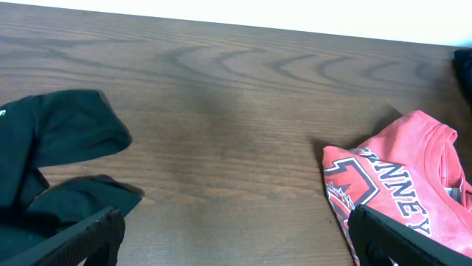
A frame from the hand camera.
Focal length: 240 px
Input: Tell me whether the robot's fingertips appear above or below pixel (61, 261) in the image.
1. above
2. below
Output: 1. above
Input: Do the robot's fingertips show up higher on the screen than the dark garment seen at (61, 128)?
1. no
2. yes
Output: 1. no
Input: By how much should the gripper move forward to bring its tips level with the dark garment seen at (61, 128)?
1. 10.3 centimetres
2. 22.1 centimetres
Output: 2. 22.1 centimetres
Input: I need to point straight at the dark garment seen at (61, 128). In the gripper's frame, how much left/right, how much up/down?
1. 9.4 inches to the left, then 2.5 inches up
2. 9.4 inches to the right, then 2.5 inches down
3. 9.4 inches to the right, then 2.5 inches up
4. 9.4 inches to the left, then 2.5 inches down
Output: 4. 9.4 inches to the left, then 2.5 inches down
